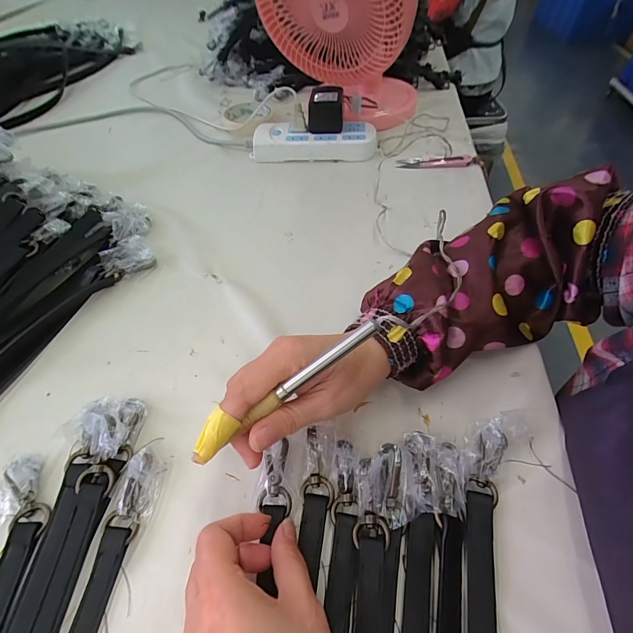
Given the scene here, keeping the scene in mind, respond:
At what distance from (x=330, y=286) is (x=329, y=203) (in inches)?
5.99

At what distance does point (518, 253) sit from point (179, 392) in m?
0.31

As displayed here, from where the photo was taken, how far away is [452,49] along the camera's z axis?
1.01 metres

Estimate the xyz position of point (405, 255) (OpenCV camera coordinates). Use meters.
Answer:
(0.100, -0.068, 0.390)

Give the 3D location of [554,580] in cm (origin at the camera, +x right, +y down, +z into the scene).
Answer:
(14.2, 15.7, 20.8)

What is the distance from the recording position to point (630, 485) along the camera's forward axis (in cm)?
19.2

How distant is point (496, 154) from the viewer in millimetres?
1277

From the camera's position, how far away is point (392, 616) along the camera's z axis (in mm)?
203

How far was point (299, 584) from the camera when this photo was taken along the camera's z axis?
0.19 meters

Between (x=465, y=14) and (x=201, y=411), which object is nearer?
(x=201, y=411)

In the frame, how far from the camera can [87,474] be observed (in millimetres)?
243

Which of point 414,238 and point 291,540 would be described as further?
point 414,238

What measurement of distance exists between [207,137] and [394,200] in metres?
0.34

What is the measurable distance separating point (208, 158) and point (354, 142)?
235 millimetres

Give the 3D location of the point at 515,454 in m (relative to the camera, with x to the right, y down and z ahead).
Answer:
(0.145, 0.101, 0.254)

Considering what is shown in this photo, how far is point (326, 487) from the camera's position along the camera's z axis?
24.5 cm

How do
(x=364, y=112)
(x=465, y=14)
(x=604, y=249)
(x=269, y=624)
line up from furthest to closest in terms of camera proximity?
1. (x=465, y=14)
2. (x=364, y=112)
3. (x=604, y=249)
4. (x=269, y=624)

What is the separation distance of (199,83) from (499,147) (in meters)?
1.06

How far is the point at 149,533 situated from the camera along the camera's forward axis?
9.19 inches

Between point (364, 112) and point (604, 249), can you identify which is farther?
point (364, 112)

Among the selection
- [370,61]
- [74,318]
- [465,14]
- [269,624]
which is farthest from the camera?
[465,14]

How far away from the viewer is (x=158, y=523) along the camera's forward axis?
238mm

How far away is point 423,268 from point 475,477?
0.15 metres
